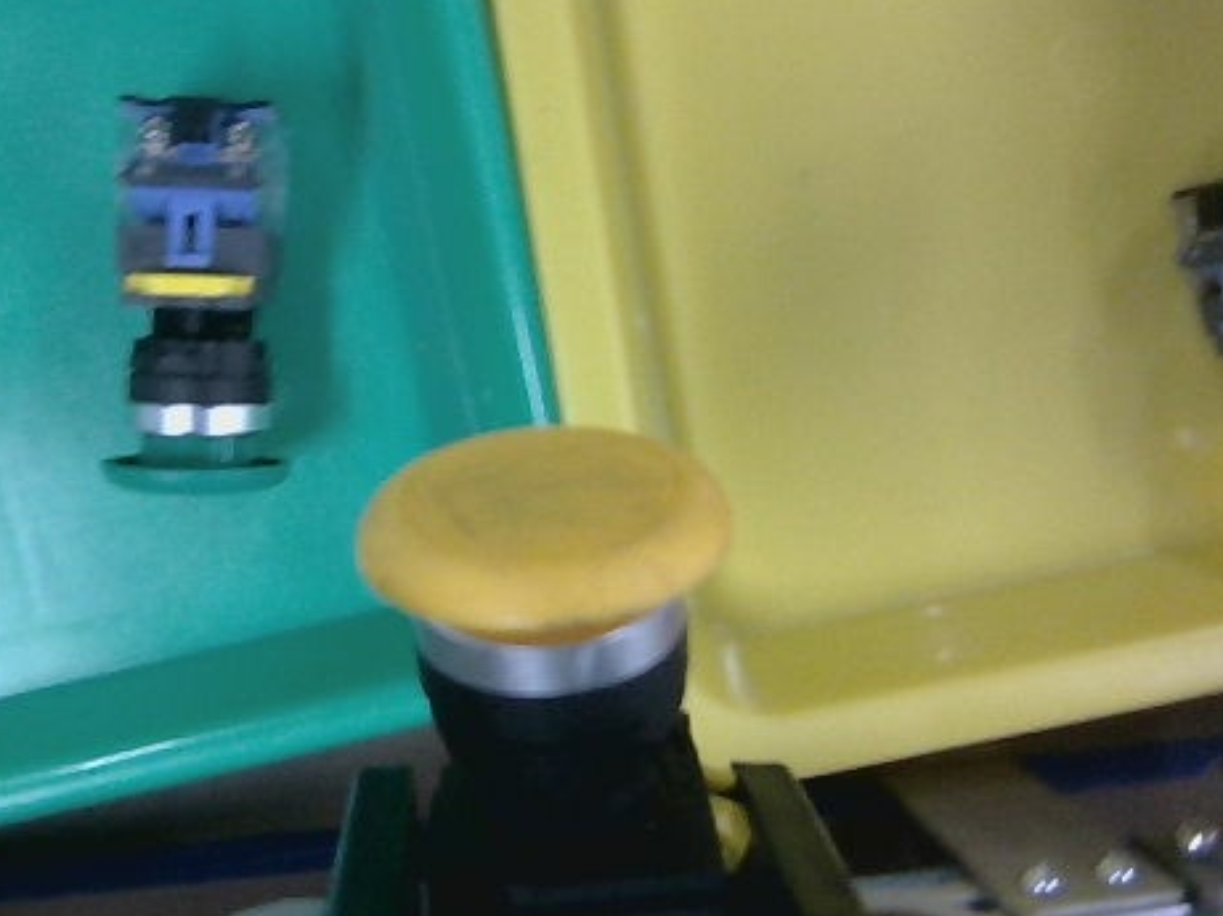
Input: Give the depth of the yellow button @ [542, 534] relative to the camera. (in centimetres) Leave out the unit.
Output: 12.4
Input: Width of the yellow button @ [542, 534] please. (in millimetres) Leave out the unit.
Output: 39
